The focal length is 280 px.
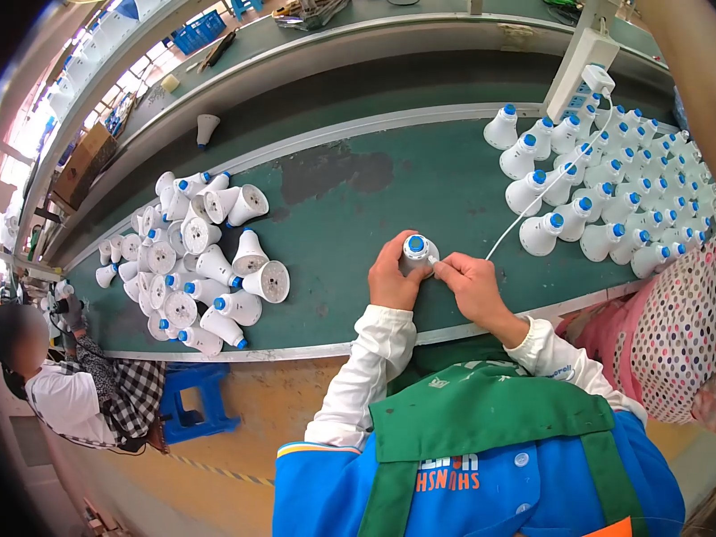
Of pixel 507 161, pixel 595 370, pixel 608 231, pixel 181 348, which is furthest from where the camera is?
pixel 181 348

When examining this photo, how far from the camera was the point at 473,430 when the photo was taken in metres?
0.19

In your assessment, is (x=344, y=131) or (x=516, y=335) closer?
(x=516, y=335)

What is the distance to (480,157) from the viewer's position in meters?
0.42

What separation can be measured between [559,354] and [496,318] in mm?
105

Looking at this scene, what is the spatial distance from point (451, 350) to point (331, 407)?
217mm

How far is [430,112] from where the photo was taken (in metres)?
0.46

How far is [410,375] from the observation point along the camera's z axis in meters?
0.41

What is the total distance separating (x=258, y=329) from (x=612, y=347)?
62.1 centimetres

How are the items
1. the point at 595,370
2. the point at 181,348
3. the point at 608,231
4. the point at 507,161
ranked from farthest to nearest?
the point at 181,348 → the point at 507,161 → the point at 608,231 → the point at 595,370

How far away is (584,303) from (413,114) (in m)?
0.46

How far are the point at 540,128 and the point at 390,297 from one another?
0.38m

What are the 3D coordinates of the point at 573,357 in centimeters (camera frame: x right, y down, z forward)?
(27.4, 11.6, 25.8)

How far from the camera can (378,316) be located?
0.34 m

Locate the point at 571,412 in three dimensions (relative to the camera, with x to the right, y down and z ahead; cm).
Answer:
(18.2, 12.6, 15.8)

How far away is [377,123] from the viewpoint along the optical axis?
0.48 m

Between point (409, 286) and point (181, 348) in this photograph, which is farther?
point (181, 348)

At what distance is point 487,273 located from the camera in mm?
302

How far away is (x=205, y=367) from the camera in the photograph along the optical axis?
1089 millimetres

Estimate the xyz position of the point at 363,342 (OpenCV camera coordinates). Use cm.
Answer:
(0.6, 9.4, 33.9)

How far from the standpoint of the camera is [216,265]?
1.475 ft

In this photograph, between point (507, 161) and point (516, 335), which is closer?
point (516, 335)

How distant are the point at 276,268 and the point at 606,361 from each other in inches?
23.47
